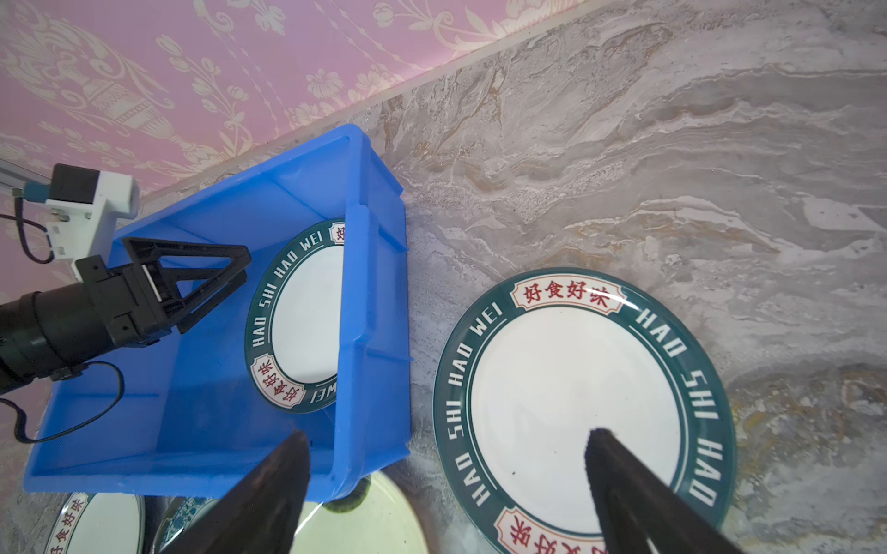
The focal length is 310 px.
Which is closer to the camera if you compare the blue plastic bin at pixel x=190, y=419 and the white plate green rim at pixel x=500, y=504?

the white plate green rim

